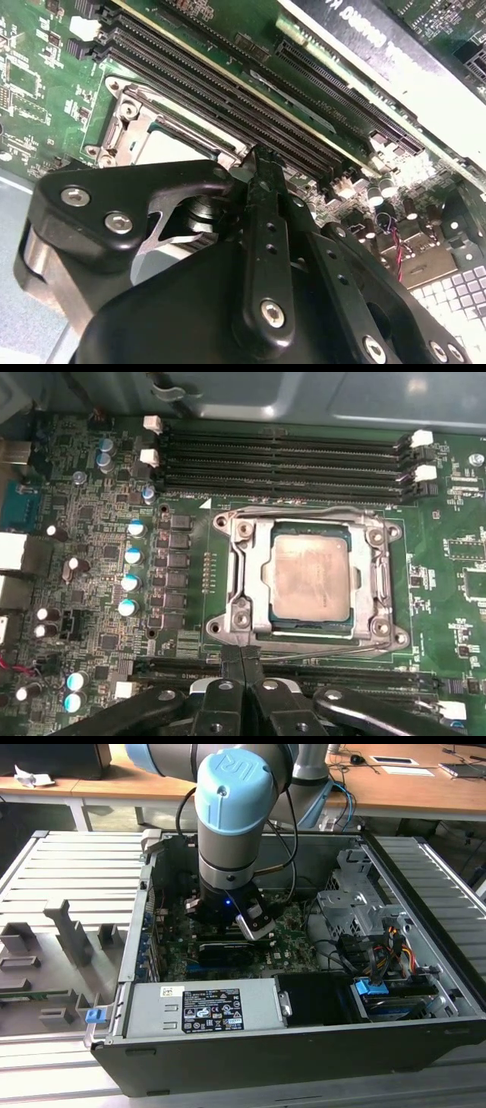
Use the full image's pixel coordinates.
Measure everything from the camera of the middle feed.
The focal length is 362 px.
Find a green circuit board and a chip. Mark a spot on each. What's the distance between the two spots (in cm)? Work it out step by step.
Green circuit board: pixel (464, 602), depth ~ 18.7 cm
Chip: pixel (310, 576), depth ~ 18.2 cm
Difference across the image ~ 8.4 cm
Depth difference = 18.7 - 18.2 = 0.5 cm
Total distance = sqrt(difference across the image**2 + depth difference**2) = sqrt(8.4**2 + 0.5**2) = 8.4 cm
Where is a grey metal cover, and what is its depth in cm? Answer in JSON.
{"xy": [239, 574], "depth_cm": 18.6}
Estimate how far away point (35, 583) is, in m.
0.187
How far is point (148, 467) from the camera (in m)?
0.187
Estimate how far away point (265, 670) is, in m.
0.175
